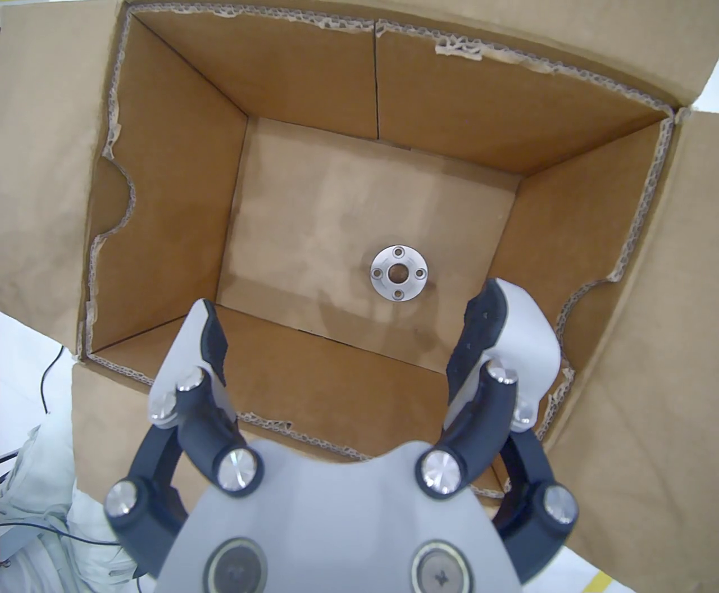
A string stretched from the surface at <371, 333> to the surface at <364, 445> would measure 5.5 inches.
A string stretched from the surface at <177, 308> to the surface at <581, 47> would measure 13.2 inches.
A string stretched from the surface at <414, 233> to the surface at <504, 109> would measure 5.5 inches.
